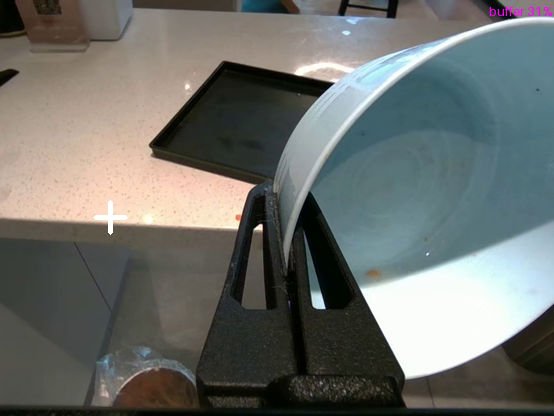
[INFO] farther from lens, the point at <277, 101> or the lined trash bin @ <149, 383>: lined trash bin @ <149, 383>
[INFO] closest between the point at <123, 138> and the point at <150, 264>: point at <123, 138>
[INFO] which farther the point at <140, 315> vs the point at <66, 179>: point at <140, 315>
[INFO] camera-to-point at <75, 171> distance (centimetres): 43.5
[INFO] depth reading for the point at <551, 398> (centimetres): 111.7
